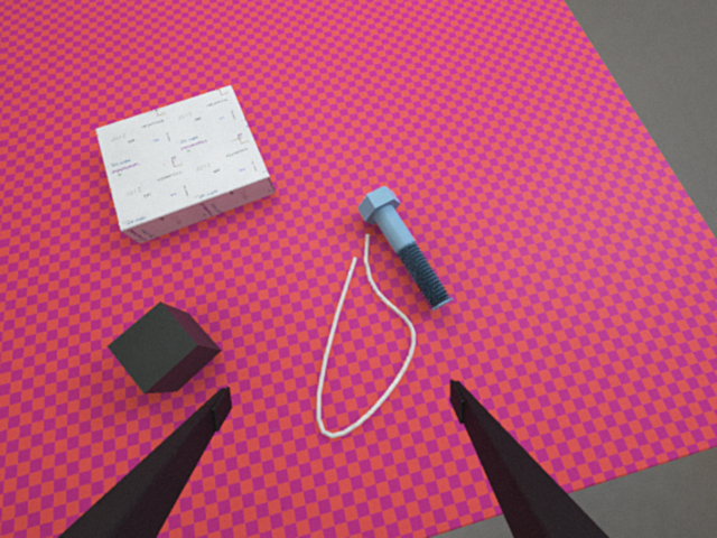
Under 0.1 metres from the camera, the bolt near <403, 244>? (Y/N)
N
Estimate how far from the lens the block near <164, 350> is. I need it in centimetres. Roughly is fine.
approximately 23 centimetres
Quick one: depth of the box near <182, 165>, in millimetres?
approximately 294 millimetres
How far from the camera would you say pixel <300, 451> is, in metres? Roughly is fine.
approximately 0.25 metres
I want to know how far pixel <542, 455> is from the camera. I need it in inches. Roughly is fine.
approximately 10 inches
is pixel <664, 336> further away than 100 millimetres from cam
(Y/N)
Y
